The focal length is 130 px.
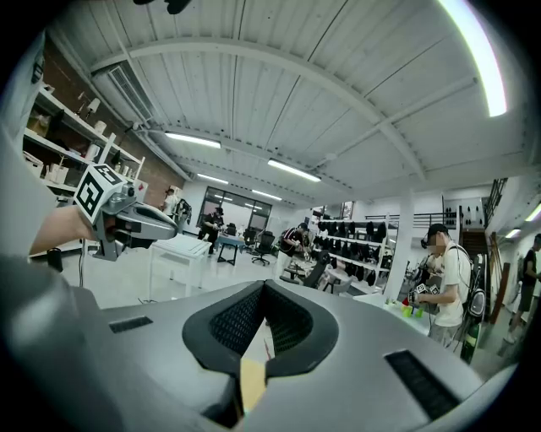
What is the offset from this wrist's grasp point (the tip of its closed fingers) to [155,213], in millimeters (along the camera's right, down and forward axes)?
(-223, -60, 107)

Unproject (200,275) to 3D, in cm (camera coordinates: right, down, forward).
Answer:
(-110.9, 96.1, 186.7)

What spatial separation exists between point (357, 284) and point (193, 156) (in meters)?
5.660

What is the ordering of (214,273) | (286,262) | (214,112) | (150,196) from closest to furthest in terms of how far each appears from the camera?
(214,112), (214,273), (286,262), (150,196)

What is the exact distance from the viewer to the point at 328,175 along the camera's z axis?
302.2 centimetres

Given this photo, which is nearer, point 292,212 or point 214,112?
point 214,112

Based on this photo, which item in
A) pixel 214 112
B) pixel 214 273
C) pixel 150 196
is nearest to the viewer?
pixel 214 112

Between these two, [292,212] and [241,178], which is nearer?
[241,178]

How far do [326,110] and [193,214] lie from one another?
5.129 m

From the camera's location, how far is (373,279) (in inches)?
64.71

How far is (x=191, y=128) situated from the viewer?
227.8cm

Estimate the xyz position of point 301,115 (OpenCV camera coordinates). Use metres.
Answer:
(0.477, -1.471, 1.521)

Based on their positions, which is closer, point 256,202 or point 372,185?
point 372,185

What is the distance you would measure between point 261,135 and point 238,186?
107.68 inches

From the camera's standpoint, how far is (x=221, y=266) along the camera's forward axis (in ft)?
9.990

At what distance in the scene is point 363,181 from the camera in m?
2.676

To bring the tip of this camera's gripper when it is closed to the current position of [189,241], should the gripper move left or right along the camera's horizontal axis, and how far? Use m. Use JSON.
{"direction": "left", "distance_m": 1.094}

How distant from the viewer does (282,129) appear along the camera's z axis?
191.8cm

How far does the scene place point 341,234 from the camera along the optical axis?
279.4 centimetres

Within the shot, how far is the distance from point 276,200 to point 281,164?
254.5 centimetres

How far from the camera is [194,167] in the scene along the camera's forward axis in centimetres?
421.0

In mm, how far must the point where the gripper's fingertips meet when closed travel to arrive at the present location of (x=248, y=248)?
5430

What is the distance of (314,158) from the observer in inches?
97.82

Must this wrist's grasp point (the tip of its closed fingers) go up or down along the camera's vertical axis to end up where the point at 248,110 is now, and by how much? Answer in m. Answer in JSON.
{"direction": "up", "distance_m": 1.727}

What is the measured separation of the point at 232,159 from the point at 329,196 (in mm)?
3437

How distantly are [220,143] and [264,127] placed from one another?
0.887 m

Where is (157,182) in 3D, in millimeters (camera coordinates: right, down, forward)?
(-3984, -1257, 3697)
